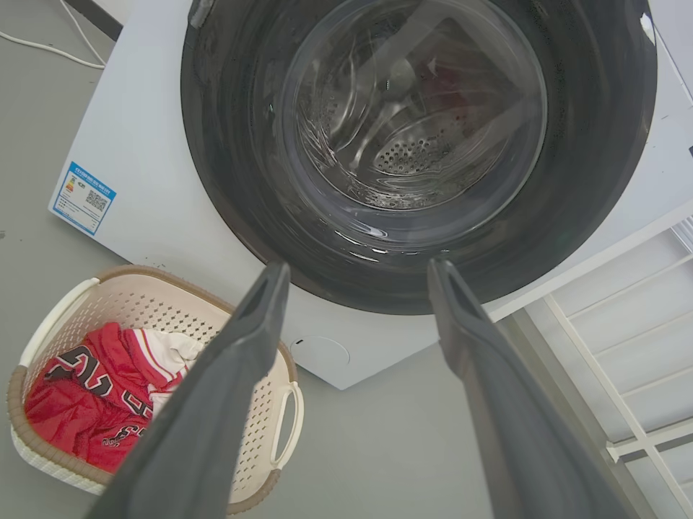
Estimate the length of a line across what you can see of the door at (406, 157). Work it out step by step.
True span ≈ 49.5 cm
Endpoints: (192, 157), (639, 157)
Apparent span = 639 - 192 = 447 px
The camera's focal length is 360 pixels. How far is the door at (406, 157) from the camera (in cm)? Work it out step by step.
Distance from the camera = focal length * true span / apparent span = 360 * 49.5 / 447 = 39.9 cm
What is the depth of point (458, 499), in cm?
83.0
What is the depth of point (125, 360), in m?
0.47
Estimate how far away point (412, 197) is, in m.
0.51
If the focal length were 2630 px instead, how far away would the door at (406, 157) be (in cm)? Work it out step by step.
Distance from the camera = focal length * true span / apparent span = 2630 * 49.5 / 447 = 291.2 cm
